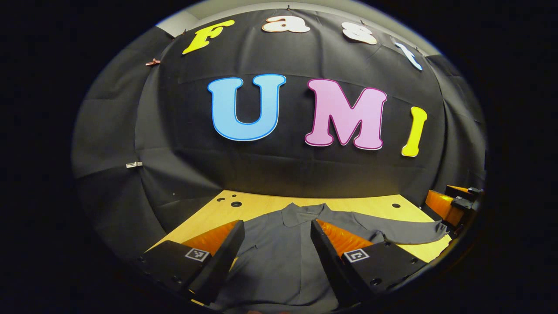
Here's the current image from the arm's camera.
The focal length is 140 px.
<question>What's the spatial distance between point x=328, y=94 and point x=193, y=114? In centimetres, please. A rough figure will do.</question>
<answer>60 centimetres</answer>
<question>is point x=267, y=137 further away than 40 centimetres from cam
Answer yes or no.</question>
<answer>yes</answer>
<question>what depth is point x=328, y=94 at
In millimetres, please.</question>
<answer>450 millimetres</answer>
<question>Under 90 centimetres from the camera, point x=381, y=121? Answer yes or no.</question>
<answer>yes</answer>
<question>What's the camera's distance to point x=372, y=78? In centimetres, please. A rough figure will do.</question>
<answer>39 centimetres</answer>
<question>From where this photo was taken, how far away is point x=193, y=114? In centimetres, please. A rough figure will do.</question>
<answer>54 centimetres</answer>
